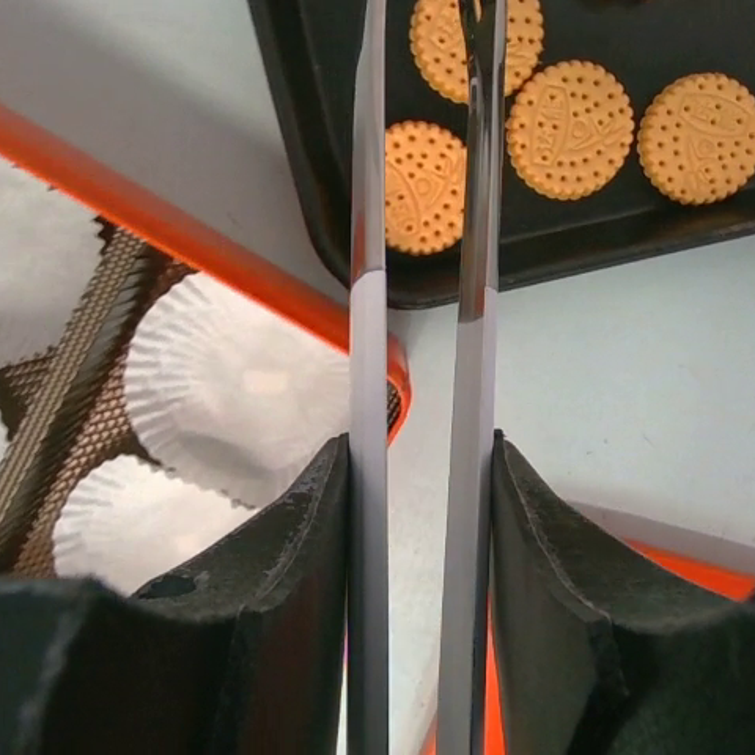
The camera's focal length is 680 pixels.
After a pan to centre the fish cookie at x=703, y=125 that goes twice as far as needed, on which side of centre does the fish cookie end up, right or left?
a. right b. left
b
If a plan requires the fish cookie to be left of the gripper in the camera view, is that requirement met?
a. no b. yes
a
